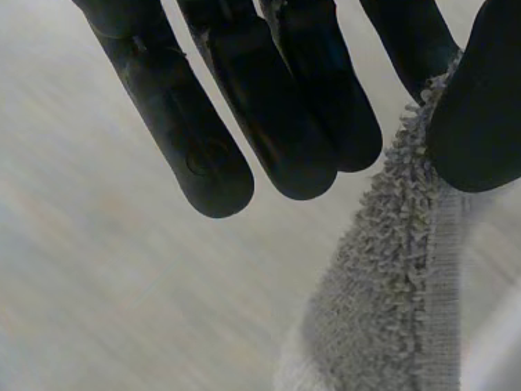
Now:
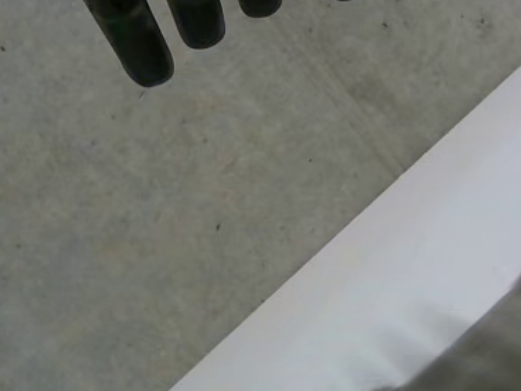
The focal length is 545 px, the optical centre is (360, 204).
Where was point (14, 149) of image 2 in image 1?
[179, 343]
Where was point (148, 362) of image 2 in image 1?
out of view
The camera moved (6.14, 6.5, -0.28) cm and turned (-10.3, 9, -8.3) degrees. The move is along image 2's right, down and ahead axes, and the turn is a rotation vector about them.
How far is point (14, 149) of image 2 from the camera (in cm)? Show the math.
Same point in image 1: (179, 343)
Lens distortion: small
With the camera's turn undone = (179, 343) rotated by (10.3, -9, 8.3) degrees = (72, 214)
Parallax in y = 214 - 149 = 65 px
Pixels from centre = 214 - 204 = 10 px
Depth = (focal length * move down - pixels from centre * move ahead) / parallax = (545 * 6.5 - 10 * (-0.28)) / 65 = (3542.5 - (-2.8)) / 65 = 3545.3 / 65 = 54.5 cm
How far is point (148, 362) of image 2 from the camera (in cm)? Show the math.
Same point in image 1: out of view, so can't triangulate
Estimated depth ≈ 59.5 cm
